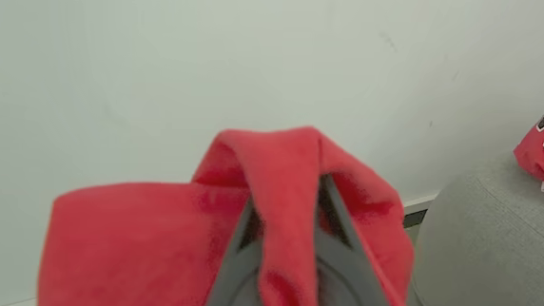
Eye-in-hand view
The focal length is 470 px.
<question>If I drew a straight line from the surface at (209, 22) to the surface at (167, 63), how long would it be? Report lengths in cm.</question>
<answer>7.8</answer>
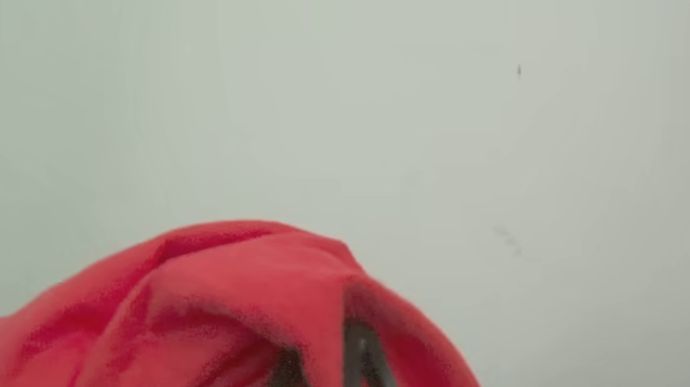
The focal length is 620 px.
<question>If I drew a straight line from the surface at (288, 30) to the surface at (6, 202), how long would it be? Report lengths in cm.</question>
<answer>37.8</answer>
